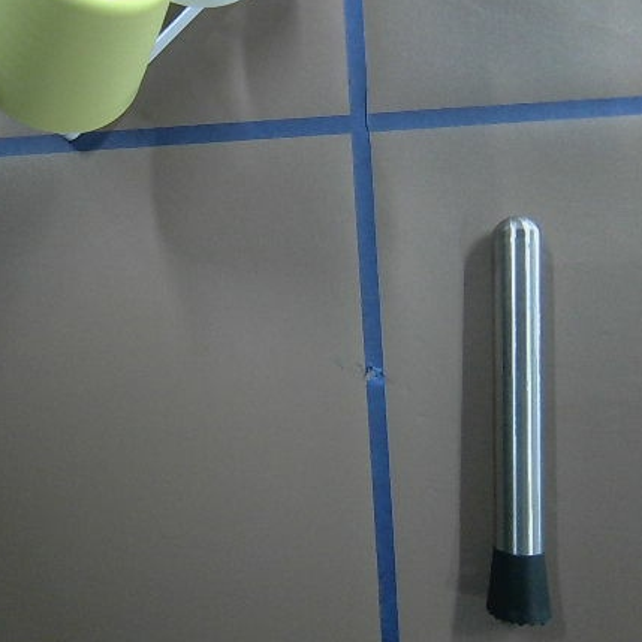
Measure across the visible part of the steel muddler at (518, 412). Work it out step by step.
Physical size ≈ 21.4 cm
Opposite edges: (518, 219), (518, 624)
Apparent size = 624 - 219 = 405 px
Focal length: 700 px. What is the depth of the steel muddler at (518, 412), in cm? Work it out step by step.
Depth = focal length · physical size / apparent size = 700 · 21.4 / 405 = 37.0 cm
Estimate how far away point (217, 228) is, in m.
0.370
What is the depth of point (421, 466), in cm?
37.5
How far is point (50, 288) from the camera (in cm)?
37.1
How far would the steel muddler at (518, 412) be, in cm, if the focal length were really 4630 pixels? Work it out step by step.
Depth = focal length · physical size / apparent size = 4630 · 21.4 / 405 = 244.6 cm
